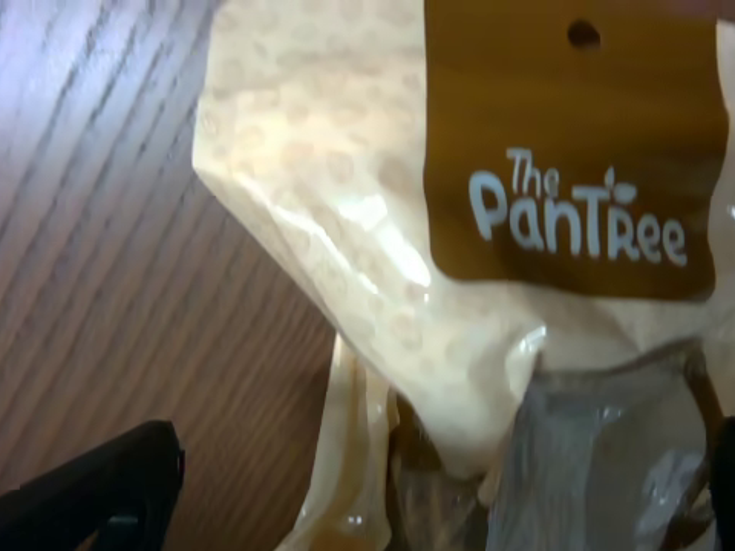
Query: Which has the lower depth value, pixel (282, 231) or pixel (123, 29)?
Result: pixel (282, 231)
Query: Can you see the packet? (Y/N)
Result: Y
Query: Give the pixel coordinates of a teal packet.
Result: Teal packet not found
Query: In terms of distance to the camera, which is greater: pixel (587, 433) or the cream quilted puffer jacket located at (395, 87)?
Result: Not visible
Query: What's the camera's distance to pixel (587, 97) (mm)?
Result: 100
